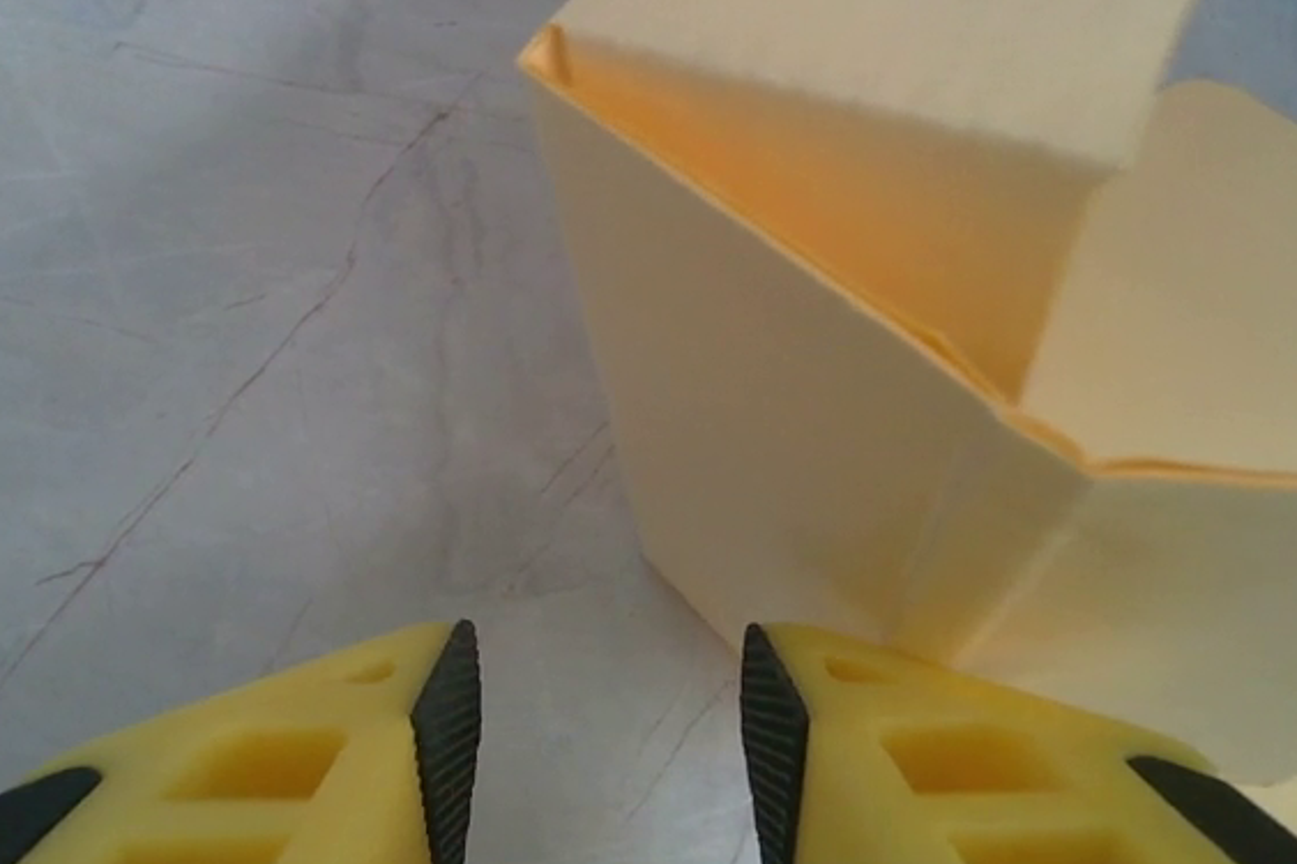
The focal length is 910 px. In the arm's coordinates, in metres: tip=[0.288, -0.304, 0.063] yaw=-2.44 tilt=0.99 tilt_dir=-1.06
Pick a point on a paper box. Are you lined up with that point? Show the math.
Paper box: pixel (971, 316)
Spot straight below the gripper: (522, 718)
Gap right in the image: about 0.010 m
Gap up in the image: about 0.015 m
Image right, in the arm's axes = (cos(yaw), sin(yaw)) = (cos(-2.44), sin(-2.44)) = (-0.764, -0.645)
Image up, in the arm's axes = (-sin(yaw), cos(yaw)) = (0.645, -0.764)
Move = gap right * image right + gap up * image up = 0.010 * (-0.764, -0.645) + 0.015 * (0.645, -0.764) = (0.002, -0.018) m
New position = tip + move = (0.288, -0.304) + (0.002, -0.018) = (0.290, -0.322) m
Length of the move = sqrt(0.002^2 + (-0.018)^2) = 0.018 m
Lined up (within 0.02 m)? 0.018 < 0.02, so yes
